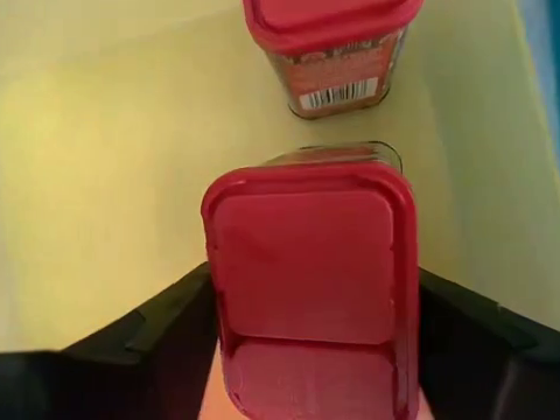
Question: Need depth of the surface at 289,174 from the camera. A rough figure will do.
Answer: That's 3 in.

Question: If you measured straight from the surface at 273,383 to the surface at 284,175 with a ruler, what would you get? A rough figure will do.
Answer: My estimate is 2 in.

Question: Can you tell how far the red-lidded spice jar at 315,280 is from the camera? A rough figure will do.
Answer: Depth: 3 in.

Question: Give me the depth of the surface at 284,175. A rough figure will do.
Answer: Somewhere near 3 in.

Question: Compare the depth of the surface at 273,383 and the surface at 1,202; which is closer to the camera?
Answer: Looks like the surface at 273,383.

